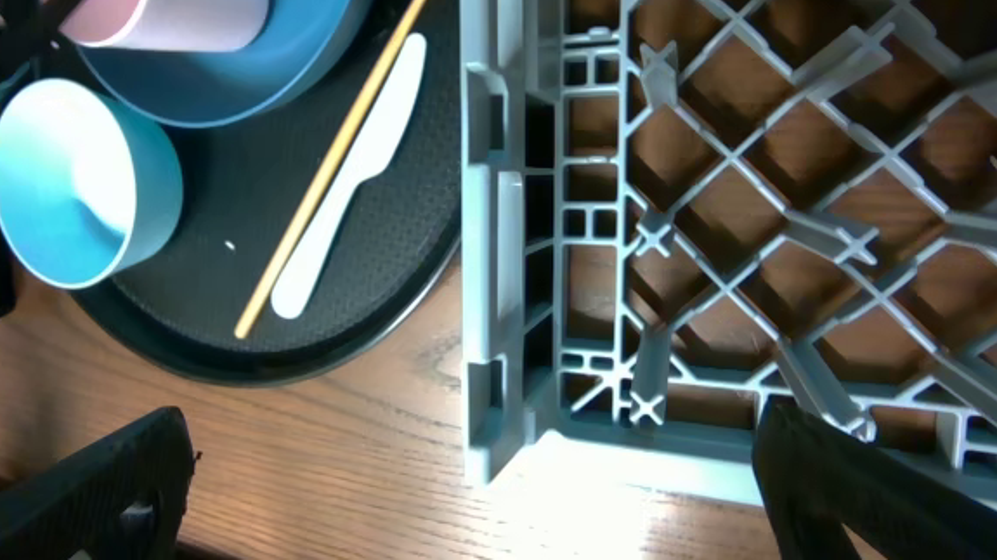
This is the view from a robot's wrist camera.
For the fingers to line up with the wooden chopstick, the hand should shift 8.3 cm left.
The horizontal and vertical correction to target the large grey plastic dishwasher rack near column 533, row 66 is 2.4 cm right and 4.4 cm up.
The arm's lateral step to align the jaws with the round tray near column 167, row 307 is 19.7 cm left.
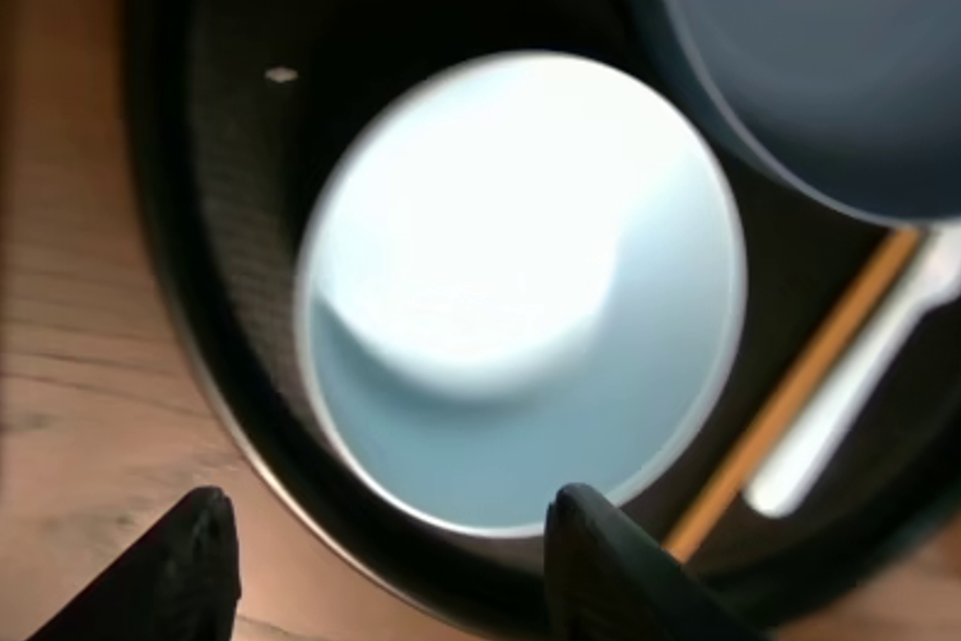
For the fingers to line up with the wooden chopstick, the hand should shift 17.5 cm right.
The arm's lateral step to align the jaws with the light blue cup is 3.9 cm right.
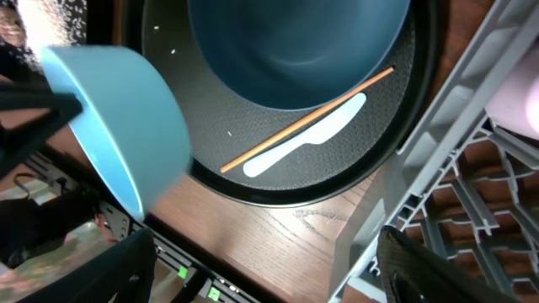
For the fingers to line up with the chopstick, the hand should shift 5.0 cm right.
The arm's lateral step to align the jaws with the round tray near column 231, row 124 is 4.8 cm left.
